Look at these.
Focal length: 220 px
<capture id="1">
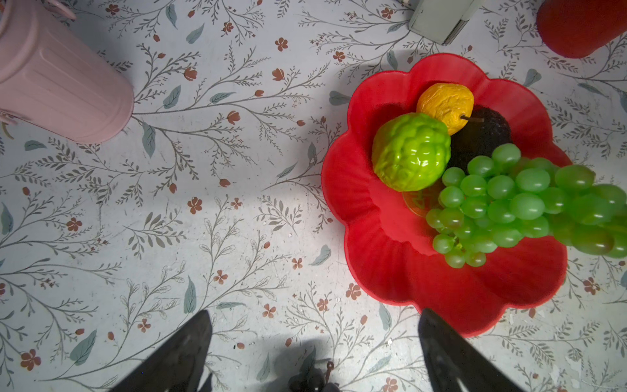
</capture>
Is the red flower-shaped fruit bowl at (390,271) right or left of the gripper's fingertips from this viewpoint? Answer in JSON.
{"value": "right"}
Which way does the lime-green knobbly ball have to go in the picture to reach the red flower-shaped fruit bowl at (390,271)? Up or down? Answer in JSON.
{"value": "down"}
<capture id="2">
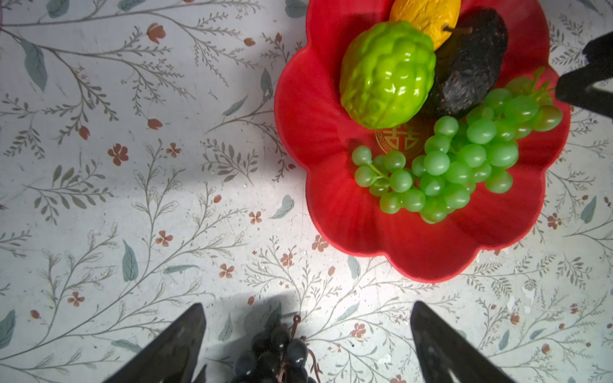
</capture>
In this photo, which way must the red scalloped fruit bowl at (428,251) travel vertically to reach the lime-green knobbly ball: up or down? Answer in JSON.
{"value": "up"}
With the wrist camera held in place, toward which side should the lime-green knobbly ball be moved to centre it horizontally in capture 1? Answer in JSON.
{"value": "left"}
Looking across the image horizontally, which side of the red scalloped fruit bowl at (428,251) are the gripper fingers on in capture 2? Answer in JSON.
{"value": "left"}
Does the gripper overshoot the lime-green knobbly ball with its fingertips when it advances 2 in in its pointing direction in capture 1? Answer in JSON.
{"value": false}
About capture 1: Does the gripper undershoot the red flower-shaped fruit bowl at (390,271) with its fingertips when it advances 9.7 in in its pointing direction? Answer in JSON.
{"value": false}
